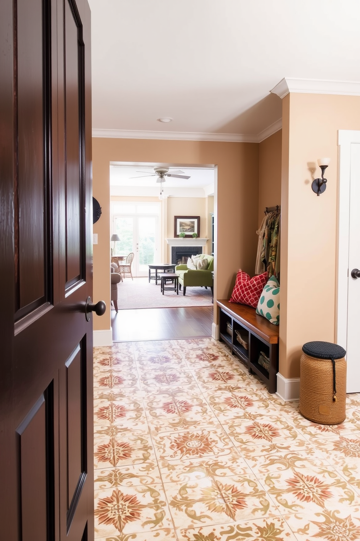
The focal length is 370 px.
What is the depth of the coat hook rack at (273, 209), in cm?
420.7
